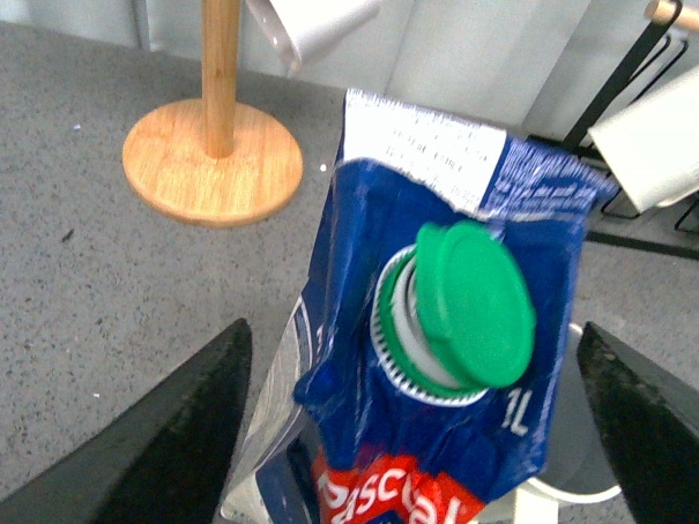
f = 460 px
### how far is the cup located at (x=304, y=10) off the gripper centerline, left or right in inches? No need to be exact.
2 inches left

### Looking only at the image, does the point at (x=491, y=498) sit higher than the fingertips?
no

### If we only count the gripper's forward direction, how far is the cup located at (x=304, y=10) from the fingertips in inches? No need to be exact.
approx. 8 inches

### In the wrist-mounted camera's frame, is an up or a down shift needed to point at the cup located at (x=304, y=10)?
up

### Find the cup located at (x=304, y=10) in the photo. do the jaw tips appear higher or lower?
lower

